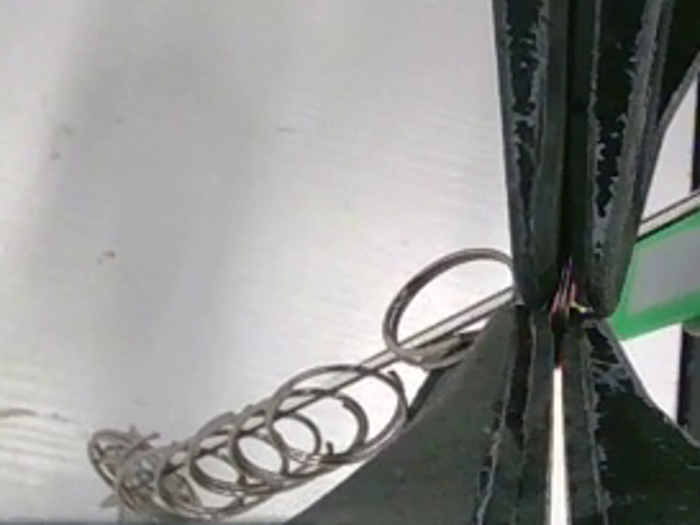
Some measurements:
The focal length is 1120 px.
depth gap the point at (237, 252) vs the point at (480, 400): 0.28 m.
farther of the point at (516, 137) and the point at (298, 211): The point at (298, 211).
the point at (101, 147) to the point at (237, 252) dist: 0.05 m.
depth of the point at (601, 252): 0.13 m.
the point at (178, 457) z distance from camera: 0.35 m.
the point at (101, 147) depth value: 0.38 m.
